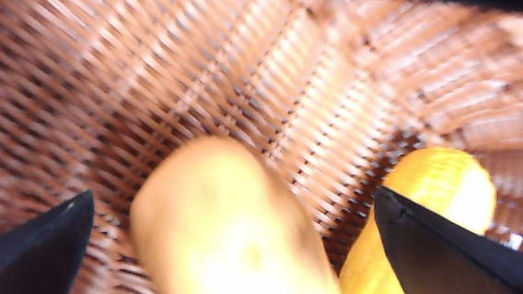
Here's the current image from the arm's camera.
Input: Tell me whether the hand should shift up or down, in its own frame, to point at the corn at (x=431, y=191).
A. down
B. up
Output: A. down
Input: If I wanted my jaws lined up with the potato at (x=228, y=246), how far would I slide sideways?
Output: Left by 2 mm.
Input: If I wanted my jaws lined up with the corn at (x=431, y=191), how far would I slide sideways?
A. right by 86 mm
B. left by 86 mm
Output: A. right by 86 mm
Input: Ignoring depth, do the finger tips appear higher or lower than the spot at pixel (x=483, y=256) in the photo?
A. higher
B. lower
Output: A. higher
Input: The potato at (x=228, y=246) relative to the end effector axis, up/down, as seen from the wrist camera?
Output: Down by 15 mm.
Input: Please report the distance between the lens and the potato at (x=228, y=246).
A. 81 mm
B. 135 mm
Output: B. 135 mm
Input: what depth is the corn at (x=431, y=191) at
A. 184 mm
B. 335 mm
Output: A. 184 mm
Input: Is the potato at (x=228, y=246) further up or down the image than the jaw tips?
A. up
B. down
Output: B. down
